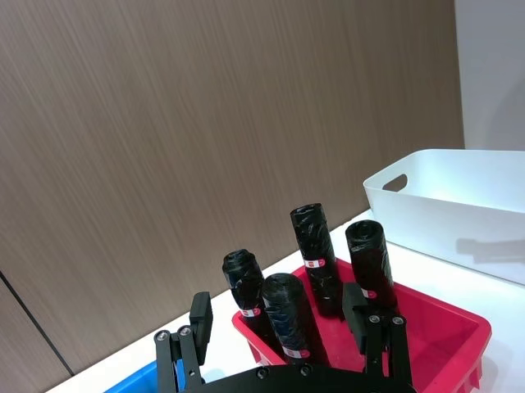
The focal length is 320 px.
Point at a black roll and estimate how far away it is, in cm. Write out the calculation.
Position in the image: (289, 310)
Edge pixels: (273, 329), (313, 315)
Apparent size = √((313 − 273)² + (329 − 315)²) = 42 px
Real size ≈ 4.0 cm
Distance from the camera = focal length × real size / apparent size = 320 × 4.0 / 42 = 30.5 cm
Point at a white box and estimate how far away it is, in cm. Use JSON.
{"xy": [458, 210], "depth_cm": 44.1}
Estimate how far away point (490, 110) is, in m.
0.782
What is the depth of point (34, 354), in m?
0.489
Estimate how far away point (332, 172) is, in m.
0.683
